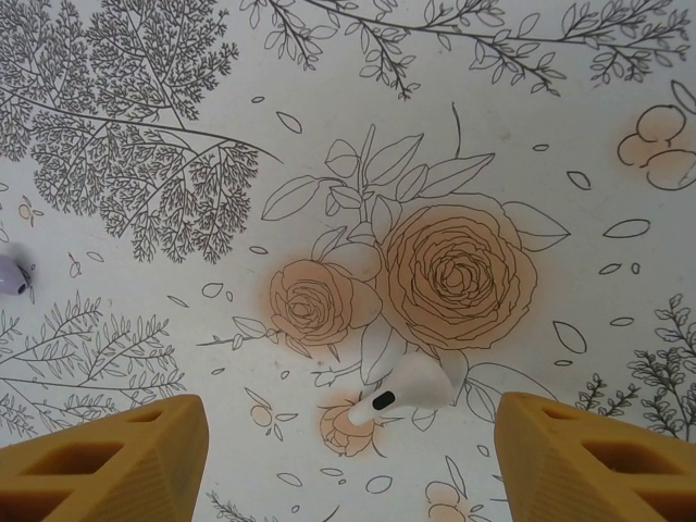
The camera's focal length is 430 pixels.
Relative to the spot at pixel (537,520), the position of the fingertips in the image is higher.
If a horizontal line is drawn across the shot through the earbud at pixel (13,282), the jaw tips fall below it.
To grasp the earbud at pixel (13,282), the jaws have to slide left.
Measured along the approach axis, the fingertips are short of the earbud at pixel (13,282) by 6.8 centimetres.
